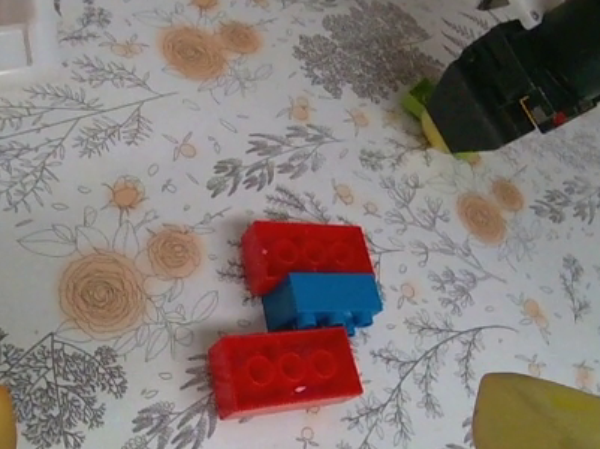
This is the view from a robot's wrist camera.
**Question:** camera frame: the location of the red lego at pixel (273,373) relative to the blue brick at pixel (308,300), as left/right, up/down, forward/back distances? (in cm) No need to be exact.
**Answer:** 2 cm left / 3 cm down / 2 cm back

**Question:** Would you say the red lego at pixel (273,373) is wider than 2 cm?
**Answer:** yes

**Question:** Is the blue brick at pixel (308,300) narrower than a width of 1 cm?
**Answer:** no

